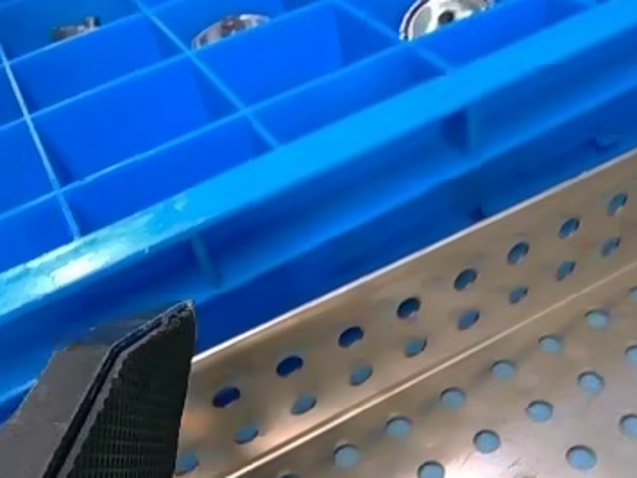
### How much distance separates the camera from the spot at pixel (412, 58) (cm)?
22 centimeters from the camera.

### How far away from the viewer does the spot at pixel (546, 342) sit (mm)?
It's about 172 millimeters away.

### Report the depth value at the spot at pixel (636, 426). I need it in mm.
It's about 151 millimeters away.

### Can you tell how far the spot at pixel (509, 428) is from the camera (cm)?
It's about 16 centimeters away.

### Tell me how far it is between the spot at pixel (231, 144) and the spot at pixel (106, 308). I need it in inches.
Best guess: 3 inches.

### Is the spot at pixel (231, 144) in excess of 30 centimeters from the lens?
No

